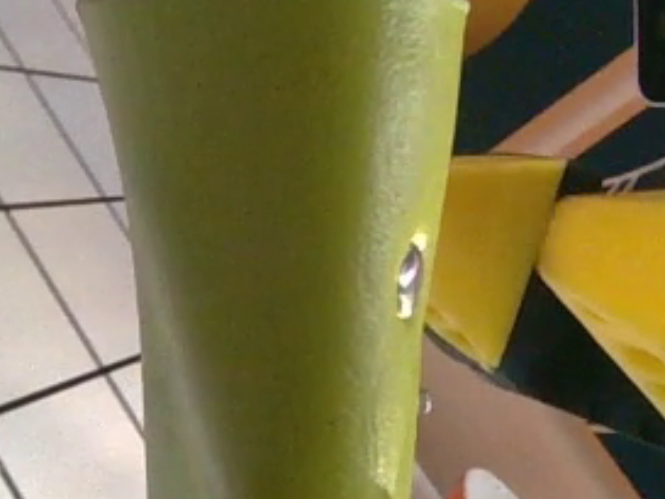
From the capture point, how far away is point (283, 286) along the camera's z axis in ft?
0.223

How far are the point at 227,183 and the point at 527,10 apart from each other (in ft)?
2.351

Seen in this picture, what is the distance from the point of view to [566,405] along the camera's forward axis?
26.0 cm

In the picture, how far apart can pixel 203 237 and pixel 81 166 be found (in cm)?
53.2

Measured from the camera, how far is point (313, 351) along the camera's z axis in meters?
0.069

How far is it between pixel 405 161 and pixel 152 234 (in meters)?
0.020

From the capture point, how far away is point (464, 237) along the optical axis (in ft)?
0.797

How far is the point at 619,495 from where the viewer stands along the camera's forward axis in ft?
2.434

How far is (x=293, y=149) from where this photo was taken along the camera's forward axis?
0.066m

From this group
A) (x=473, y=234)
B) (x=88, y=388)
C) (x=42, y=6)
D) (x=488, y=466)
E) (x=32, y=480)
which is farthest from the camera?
(x=488, y=466)

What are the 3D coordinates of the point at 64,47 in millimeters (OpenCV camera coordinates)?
(-188, -142, 661)

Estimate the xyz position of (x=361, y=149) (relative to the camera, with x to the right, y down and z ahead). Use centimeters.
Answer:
(0.2, -0.7, 6.6)

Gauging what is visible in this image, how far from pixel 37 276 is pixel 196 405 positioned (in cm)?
42.4

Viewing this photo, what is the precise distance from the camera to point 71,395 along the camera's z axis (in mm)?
443

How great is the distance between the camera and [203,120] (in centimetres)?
6.7

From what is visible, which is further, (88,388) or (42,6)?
(42,6)

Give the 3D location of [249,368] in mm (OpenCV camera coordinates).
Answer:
(-6, 9, 70)

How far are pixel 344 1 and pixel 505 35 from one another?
71.4cm

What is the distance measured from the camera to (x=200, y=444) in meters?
0.077

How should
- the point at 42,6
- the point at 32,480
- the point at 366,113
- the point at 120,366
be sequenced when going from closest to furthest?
the point at 366,113 < the point at 32,480 < the point at 120,366 < the point at 42,6

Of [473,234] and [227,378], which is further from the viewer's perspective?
[473,234]

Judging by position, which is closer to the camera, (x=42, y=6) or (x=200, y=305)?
(x=200, y=305)

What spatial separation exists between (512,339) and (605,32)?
20.95 inches
